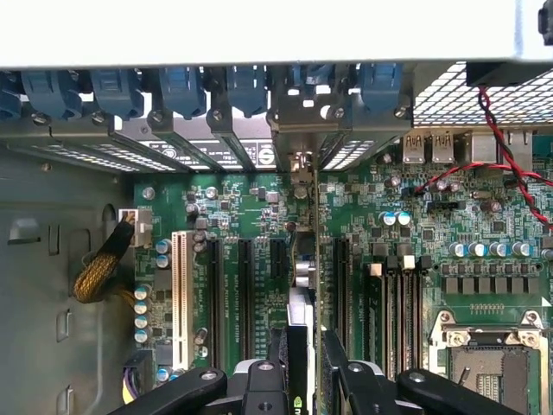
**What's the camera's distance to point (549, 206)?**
219 millimetres

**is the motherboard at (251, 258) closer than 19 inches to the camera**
yes

